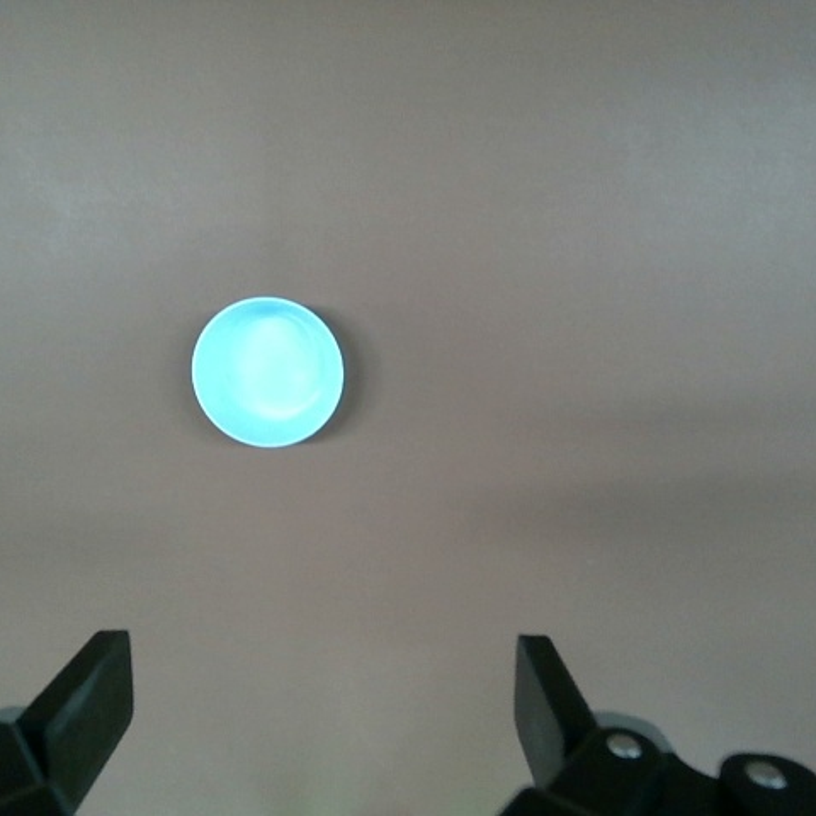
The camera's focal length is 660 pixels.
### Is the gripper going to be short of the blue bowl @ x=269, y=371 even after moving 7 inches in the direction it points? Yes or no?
Yes.

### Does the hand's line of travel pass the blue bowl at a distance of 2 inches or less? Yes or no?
No.

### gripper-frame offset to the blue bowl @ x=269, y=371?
2.9 inches to the left, then 1.8 inches up, then 15.9 inches forward.

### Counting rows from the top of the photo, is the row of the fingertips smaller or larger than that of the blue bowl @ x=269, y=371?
Larger.

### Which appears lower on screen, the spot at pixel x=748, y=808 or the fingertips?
The spot at pixel x=748, y=808.

